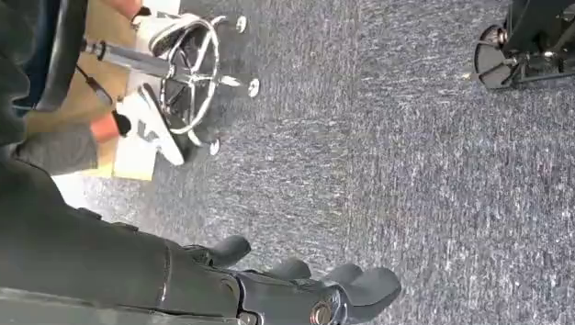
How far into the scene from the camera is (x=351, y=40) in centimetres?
77.5

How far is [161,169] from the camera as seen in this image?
4.308 feet

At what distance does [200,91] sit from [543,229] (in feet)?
3.02

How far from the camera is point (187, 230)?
1160 millimetres

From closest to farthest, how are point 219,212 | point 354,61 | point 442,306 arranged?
point 442,306 → point 354,61 → point 219,212

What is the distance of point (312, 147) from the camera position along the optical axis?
82.0 centimetres

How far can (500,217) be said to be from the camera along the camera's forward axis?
54.1 centimetres

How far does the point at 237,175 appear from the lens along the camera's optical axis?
1.00 m

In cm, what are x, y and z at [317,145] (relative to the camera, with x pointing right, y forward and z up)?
(6.1, 81.2, 3.5)

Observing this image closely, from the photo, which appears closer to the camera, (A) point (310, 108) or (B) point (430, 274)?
(B) point (430, 274)

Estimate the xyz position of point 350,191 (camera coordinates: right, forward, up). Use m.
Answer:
(0.117, 0.736, -0.054)

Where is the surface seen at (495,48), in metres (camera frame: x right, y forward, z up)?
(0.289, 0.544, 0.159)

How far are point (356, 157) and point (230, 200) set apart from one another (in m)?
0.41

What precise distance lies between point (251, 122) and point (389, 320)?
55.4cm

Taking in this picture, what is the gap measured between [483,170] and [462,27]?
229 mm

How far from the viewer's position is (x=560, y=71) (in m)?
0.50

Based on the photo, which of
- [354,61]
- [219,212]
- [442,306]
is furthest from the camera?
[219,212]

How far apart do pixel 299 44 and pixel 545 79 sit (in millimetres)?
508

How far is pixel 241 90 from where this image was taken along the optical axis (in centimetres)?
102.7

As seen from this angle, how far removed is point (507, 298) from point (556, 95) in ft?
0.90

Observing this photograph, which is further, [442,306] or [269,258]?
[269,258]

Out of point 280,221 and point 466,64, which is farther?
point 280,221

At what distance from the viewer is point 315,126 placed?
821 millimetres
